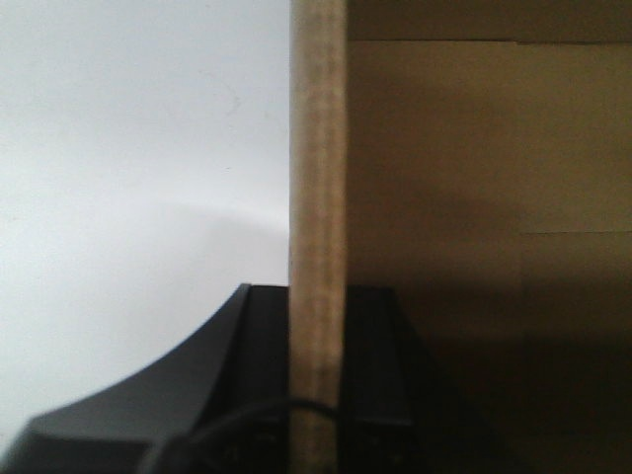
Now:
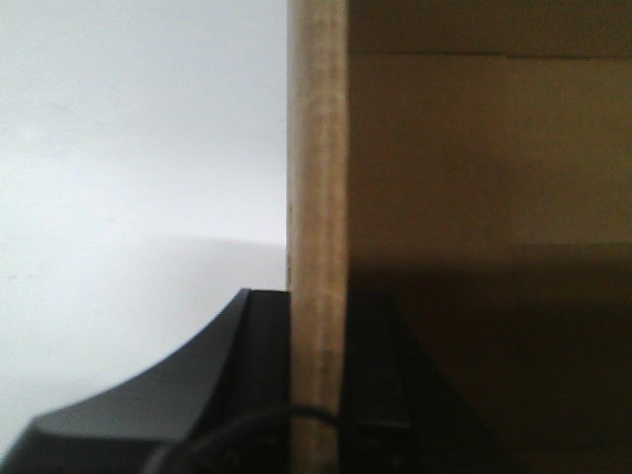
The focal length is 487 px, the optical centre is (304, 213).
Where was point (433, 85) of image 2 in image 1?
[403, 52]
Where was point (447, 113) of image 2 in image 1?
[419, 83]
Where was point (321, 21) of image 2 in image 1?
moved
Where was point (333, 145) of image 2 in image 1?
moved
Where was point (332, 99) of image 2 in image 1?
moved
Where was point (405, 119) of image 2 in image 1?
[374, 87]
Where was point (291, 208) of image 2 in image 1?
moved
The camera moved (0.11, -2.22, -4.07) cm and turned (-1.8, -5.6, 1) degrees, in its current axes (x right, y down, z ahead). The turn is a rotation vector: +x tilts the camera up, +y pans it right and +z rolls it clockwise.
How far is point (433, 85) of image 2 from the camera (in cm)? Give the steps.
In image 1: (403, 52)
Lens distortion: small
With the camera's turn undone = (403, 52) rotated by (1.8, 5.6, -1) degrees = (452, 28)
Shift in y = 28 - 85 = -57 px
Pixels from centre = 28 - 213 = -185 px
Depth = (focal length * move down - pixels from centre * move ahead) / shift = (487 * (-2.22) - (-185) * (-4.07)) / (-57) = (-1081.14 - 752.95) / (-57) = -1834.09 / (-57) = 32.2 cm
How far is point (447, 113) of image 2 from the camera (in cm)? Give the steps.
In image 1: (419, 83)
Lens distortion: small
With the camera's turn undone = (419, 83) rotated by (1.8, 5.6, -1) degrees = (469, 60)
Shift in y = 60 - 113 = -53 px
Pixels from centre = 60 - 213 = -153 px
Depth = (focal length * move down - pixels from centre * move ahead) / shift = (487 * (-2.22) - (-153) * (-4.07)) / (-53) = (-1081.14 - 622.71) / (-53) = -1703.85 / (-53) = 32.1 cm
